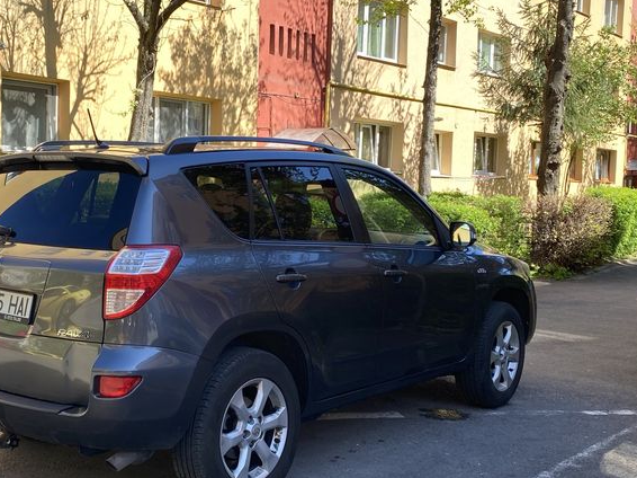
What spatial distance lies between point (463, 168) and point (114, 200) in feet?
67.2

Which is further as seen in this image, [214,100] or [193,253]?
[214,100]

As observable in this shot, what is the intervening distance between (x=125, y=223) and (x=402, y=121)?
18.1 meters

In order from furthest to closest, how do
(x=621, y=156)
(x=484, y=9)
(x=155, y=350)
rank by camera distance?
(x=621, y=156)
(x=484, y=9)
(x=155, y=350)

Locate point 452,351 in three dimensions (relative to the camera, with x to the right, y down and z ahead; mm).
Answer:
(877, 737, 5833)

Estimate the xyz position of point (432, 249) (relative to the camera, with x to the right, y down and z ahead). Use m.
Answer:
(0.73, 0.07, 5.69)

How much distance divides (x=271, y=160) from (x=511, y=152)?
73.4 ft

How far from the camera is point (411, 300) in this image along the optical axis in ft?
17.6

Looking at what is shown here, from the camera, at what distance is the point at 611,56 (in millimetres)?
25569

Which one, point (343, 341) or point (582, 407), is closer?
point (343, 341)

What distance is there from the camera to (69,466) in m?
4.68

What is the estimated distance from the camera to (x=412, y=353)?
17.8 ft

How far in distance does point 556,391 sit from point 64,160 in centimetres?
446

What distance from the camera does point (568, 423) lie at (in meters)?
6.07

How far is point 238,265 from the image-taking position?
4155mm

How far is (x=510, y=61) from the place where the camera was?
2538 cm

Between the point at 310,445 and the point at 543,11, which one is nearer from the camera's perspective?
the point at 310,445

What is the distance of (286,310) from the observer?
14.4ft

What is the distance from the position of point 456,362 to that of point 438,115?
17.4 meters

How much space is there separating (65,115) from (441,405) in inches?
376

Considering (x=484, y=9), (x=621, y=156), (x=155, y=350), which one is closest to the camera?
(x=155, y=350)

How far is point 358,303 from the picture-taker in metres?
4.90

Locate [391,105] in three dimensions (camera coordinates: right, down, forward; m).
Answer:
(1.73, -3.22, 21.20)
